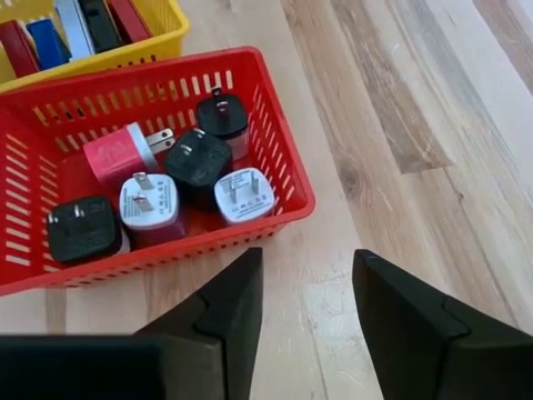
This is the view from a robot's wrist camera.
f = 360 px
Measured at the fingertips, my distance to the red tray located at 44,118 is 8 in.
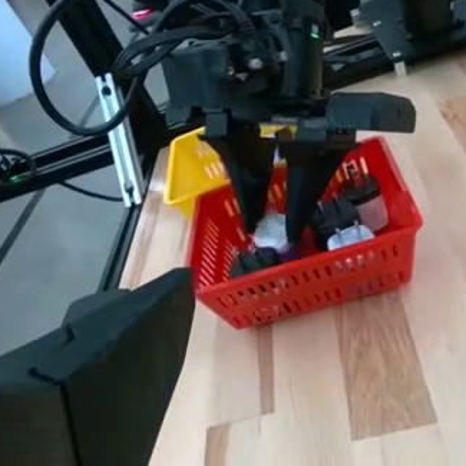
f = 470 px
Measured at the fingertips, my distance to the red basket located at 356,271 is 7 in.
